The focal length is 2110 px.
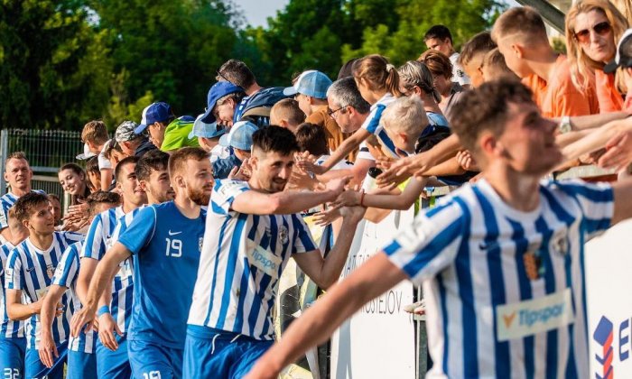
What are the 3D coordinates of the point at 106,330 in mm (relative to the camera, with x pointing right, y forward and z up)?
(-1449, 14576, -975)

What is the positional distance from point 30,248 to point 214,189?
7.93m

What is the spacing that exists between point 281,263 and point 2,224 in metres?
12.4

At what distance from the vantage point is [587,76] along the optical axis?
1101 cm

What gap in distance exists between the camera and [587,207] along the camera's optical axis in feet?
24.6

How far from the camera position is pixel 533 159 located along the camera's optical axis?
7066mm

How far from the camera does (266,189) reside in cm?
1173

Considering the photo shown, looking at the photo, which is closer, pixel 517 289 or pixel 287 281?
pixel 517 289

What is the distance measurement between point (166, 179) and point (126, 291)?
147 cm

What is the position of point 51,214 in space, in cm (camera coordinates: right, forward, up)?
(-248, 1985, -23)

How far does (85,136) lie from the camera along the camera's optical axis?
23778mm

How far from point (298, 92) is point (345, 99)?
2.23 metres

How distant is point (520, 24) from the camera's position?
11490 millimetres

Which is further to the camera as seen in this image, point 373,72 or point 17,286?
point 17,286

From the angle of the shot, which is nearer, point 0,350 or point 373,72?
point 373,72

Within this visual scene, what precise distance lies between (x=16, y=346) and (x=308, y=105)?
4402 mm

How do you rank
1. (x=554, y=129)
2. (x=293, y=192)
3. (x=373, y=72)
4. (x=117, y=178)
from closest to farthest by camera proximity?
(x=554, y=129), (x=293, y=192), (x=373, y=72), (x=117, y=178)

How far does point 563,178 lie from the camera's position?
10.6 metres

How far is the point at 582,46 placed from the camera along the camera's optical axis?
427 inches

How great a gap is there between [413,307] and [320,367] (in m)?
3.07

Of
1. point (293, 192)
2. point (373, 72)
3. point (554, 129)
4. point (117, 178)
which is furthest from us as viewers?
point (117, 178)

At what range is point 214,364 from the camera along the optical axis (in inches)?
464

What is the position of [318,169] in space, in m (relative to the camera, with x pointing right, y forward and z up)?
(0.01, 13.28, 0.13)
